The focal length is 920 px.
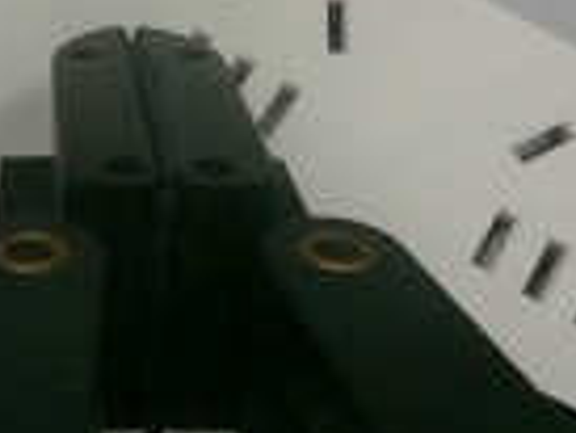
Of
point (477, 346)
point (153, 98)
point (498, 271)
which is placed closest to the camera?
point (477, 346)

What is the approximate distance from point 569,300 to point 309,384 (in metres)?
0.05

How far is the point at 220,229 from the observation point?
0.08 metres

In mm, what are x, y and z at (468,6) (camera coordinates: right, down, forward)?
(22, -27, 123)

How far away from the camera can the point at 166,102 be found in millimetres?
89

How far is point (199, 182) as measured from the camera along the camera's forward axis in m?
0.08

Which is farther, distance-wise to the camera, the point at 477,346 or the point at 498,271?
the point at 498,271

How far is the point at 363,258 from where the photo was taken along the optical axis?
80mm

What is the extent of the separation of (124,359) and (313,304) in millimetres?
22

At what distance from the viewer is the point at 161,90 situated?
9.1 cm

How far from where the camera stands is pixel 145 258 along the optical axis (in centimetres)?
8.2

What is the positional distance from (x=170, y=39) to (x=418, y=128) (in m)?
0.03

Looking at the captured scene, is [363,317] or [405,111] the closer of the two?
[363,317]

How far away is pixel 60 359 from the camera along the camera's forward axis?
2.47 inches

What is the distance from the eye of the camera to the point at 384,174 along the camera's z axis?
114 mm

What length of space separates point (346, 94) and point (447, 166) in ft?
0.05

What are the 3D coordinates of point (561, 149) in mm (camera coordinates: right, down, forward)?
(31, -8, 120)

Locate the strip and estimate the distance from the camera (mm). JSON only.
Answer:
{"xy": [477, 94], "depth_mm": 120}
